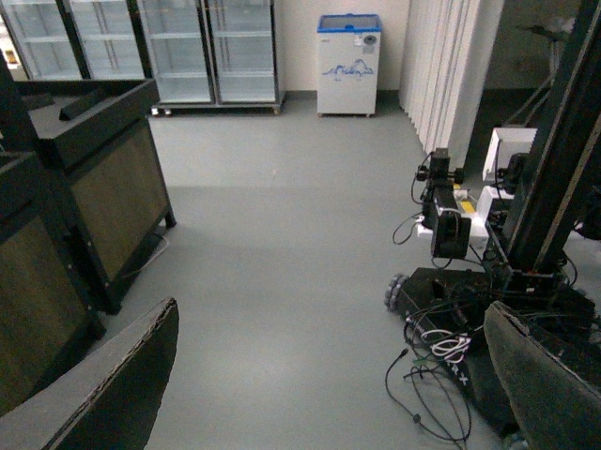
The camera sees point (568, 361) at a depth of 7.5 centimeters.
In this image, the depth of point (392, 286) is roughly 118.8 centimeters.
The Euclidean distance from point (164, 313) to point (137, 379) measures 1.6 centimeters.
